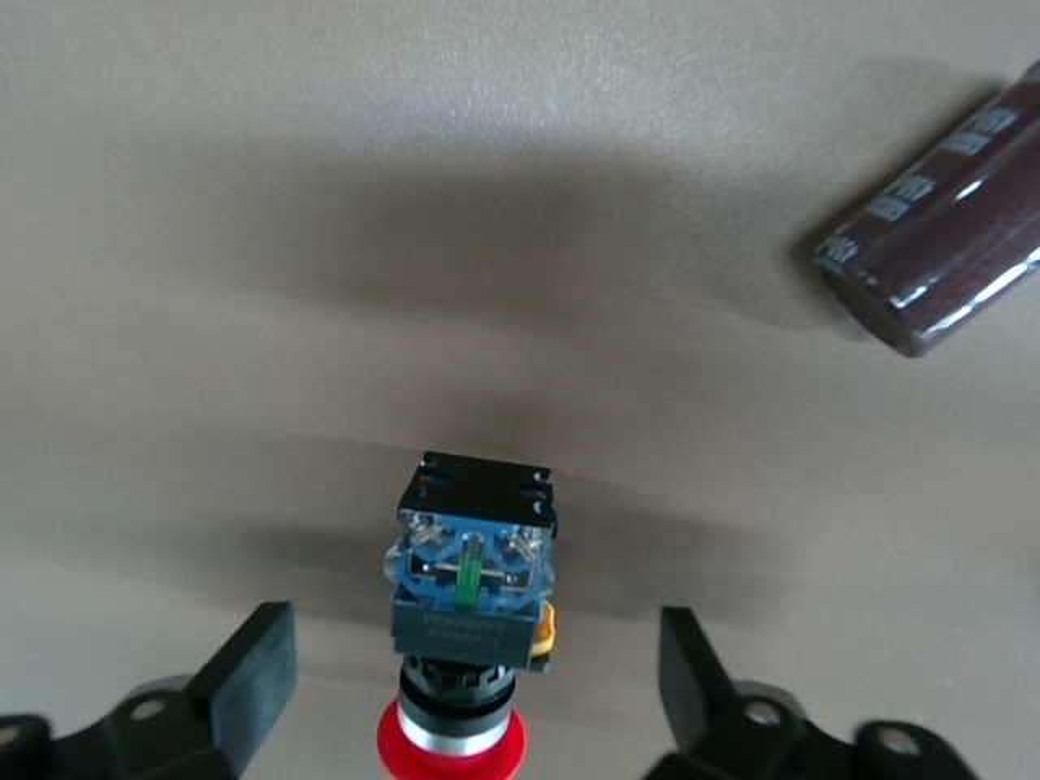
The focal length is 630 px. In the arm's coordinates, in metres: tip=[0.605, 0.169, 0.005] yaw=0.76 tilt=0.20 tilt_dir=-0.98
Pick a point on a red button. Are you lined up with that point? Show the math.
Red button: at (468, 605)
Going straight down, the gripper lands at: (482, 621)
Gap right in the picture ~ -0.001 m
Gap up in the picture ~ 0.023 m
Picture right, in the arm's axes = (cos(yaw), sin(yaw)) = (cos(0.76), sin(0.76)) = (0.725, 0.689)
Picture up, in the arm's axes = (-sin(yaw), cos(yaw)) = (-0.689, 0.725)
Move = gap right * picture right + gap up * picture up = -0.001 * (0.725, 0.689) + 0.023 * (-0.689, 0.725) = (-0.017, 0.016) m
New position = tip + move = (0.605, 0.169) + (-0.017, 0.016) = (0.588, 0.185) m
Length of the move = sqrt((-0.017)**2 + 0.016**2) = 0.023 m
Lined up (within 0.02 m)? 0.023 >= 0.02, so no
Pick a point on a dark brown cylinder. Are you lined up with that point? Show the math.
Dark brown cylinder: at (935, 244)
Going straight down, the gripper lands at: (482, 621)
Gap right in the picture ~ 0.086 m
Gap up in the picture ~ 0.098 m
Picture right, in the arm's axes = (cos(yaw), sin(yaw)) = (cos(0.76), sin(0.76)) = (0.725, 0.689)
Picture up, in the arm's axes = (-sin(yaw), cos(yaw)) = (-0.689, 0.725)
Move = gap right * picture right + gap up * picture up = 0.086 * (0.725, 0.689) + 0.098 * (-0.689, 0.725) = (-0.005, 0.130) m
New position = tip + move = (0.605, 0.169) + (-0.005, 0.130) = (0.600, 0.299) m
Length of the move = sqrt((-0.005)**2 + 0.130**2) = 0.130 m
Lined up (within 0.02 m)? 0.130 >= 0.02, so no
